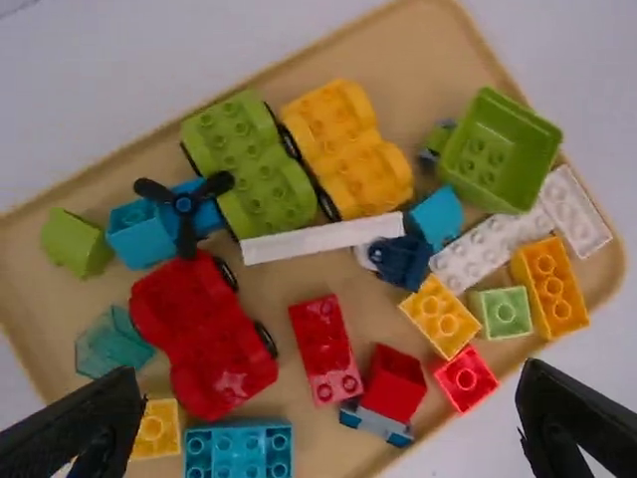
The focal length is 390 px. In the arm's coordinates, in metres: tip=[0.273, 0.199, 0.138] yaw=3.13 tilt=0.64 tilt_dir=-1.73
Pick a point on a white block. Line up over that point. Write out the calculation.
White block: pixel (332, 236)
Where the gripper would land: (303, 340)
Gap right in the picture ≈ 0.015 m
Gap up in the picture ≈ 0.061 m
Picture right, in the arm's axes = (cos(yaw), sin(yaw)) = (cos(3.13), sin(3.13)) = (-1.000, 0.012)
Picture up, in the arm's axes = (-sin(yaw), cos(yaw)) = (-0.012, -1.000)
Move = gap right × picture right + gap up × picture up = 0.015 × (-1.000, 0.012) + 0.061 × (-0.012, -1.000) = (-0.016, -0.061) m
Goal = tip + move = (0.273, 0.199) + (-0.016, -0.061) = (0.257, 0.138) m
Length of the move = √((-0.016)² + (-0.061)²) = 0.063 m
Lined up already (within 0.02 m)? 0.063 ≥ 0.02, so no
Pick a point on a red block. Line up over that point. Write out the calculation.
Red block: pixel (332, 373)
Where the gripper would land: (303, 340)
Gap right in the picture ≈ 0.018 m
Gap up in the picture ≈ -0.021 m
Picture right, in the arm's axes = (cos(yaw), sin(yaw)) = (cos(3.13), sin(3.13)) = (-1.000, 0.012)
Picture up, in the arm's axes = (-sin(yaw), cos(yaw)) = (-0.012, -1.000)
Move = gap right × picture right + gap up × picture up = 0.018 × (-1.000, 0.012) + (-0.021) × (-0.012, -1.000) = (-0.018, 0.021) m
Goal = tip + move = (0.273, 0.199) + (-0.018, 0.021) = (0.255, 0.220) m
Length of the move = √((-0.018)² + 0.021²) = 0.028 m
Lined up already (within 0.02 m)? 0.028 ≥ 0.02, so no
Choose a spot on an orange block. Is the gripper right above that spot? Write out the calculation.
Orange block: pixel (540, 264)
Where the gripper would land: (303, 340)
Gap right in the picture ≈ 0.162 m
Gap up in the picture ≈ 0.048 m
Picture right, in the arm's axes = (cos(yaw), sin(yaw)) = (cos(3.13), sin(3.13)) = (-1.000, 0.012)
Picture up, in the arm's axes = (-sin(yaw), cos(yaw)) = (-0.012, -1.000)
Move = gap right × picture right + gap up × picture up = 0.162 × (-1.000, 0.012) + 0.048 × (-0.012, -1.000) = (-0.163, -0.046) m
Goal = tip + move = (0.273, 0.199) + (-0.163, -0.046) = (0.110, 0.153) m
Length of the move = √((-0.163)² + (-0.046)²) = 0.169 m
Lined up (within 0.02 m)? 0.169 ≥ 0.02, so no
